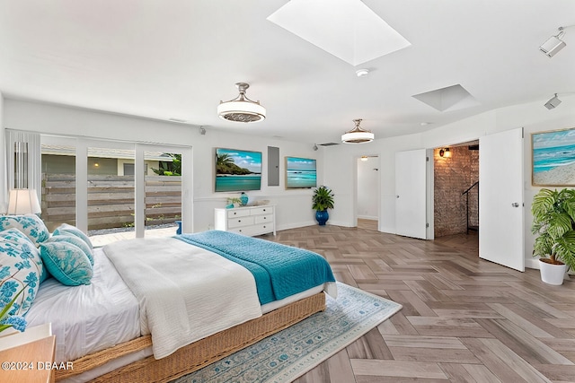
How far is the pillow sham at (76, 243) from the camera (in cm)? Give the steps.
Edges: (48, 239), (93, 263)
Physical size ≈ 41.0 cm
Apparent size = √((93 − 48)² + (263 − 239)²) = 51 px
Focal length ≈ 260 px
Distance from the camera = focal length × physical size ÷ apparent size = 260 × 41.0 ÷ 51 = 209.0 cm
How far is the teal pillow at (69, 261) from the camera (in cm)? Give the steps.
Edges: (43, 264), (92, 264)
Physical size ≈ 32.0 cm
Apparent size = 92 − 43 = 49 px
Distance from the camera = focal length × physical size ÷ apparent size = 260 × 32.0 ÷ 49 = 169.8 cm
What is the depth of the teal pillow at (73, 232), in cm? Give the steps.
Edges: (52, 232), (92, 246)
Physical size ≈ 39.5 cm
Apparent size = √((92 − 52)² + (246 − 232)²) = 42 px
Distance from the camera = focal length × physical size ÷ apparent size = 260 × 39.5 ÷ 42 = 244.5 cm
